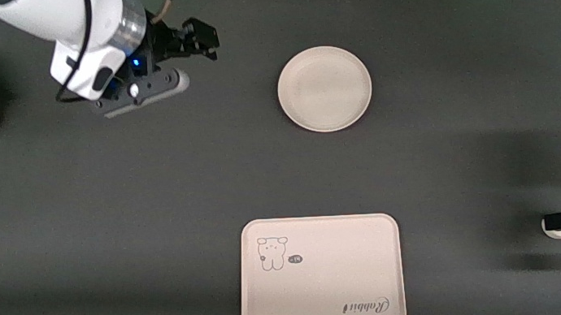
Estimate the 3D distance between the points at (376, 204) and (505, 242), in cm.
25.2
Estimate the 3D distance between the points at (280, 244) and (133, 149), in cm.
36.8
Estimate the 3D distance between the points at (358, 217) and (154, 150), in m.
0.45
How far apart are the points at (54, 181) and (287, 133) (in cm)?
49.0
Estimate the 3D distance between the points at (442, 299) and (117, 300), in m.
0.61
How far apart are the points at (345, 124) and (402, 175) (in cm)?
15.7
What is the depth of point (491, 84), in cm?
112.6
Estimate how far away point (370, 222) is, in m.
1.03
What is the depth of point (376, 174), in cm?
107.0
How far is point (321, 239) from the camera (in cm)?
103.1
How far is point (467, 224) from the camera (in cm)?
102.7
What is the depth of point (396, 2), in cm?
120.8
